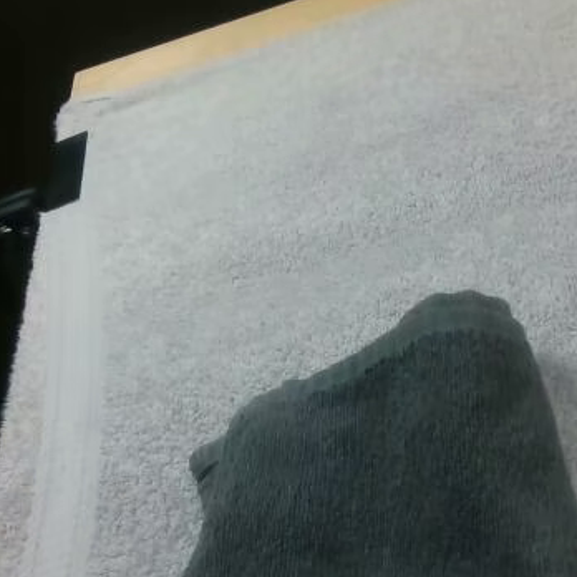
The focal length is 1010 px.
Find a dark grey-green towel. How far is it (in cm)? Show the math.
Location: (390, 501)
Edges: (203, 527), (564, 463)
Size in the image = sqrt((564 - 203)^2 + (527 - 463)^2) = 367 px
Real size: about 12.5 cm
Distance from the camera = focal length * real size / size in the image = 1010 * 12.5 / 367 = 34.4 cm
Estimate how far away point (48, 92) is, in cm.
79.2
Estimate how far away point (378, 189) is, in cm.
52.1
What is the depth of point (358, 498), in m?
0.333
